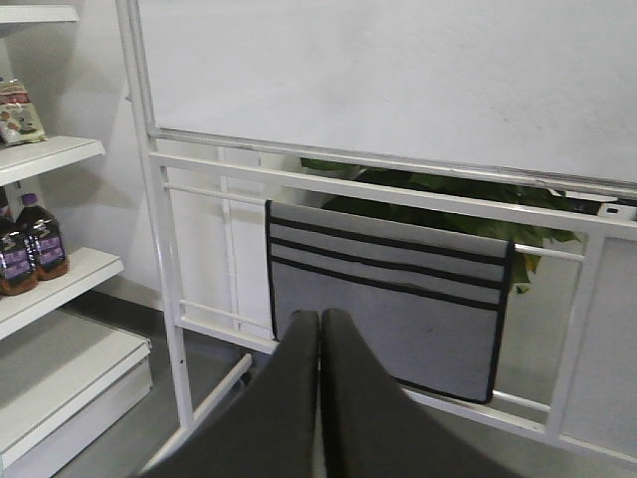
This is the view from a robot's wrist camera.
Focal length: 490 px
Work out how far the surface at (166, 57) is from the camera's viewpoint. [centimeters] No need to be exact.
82
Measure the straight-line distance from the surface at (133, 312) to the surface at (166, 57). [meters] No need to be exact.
1.08
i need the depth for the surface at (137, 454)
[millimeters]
1232
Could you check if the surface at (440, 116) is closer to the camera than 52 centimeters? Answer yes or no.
No
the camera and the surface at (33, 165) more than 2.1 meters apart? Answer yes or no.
No
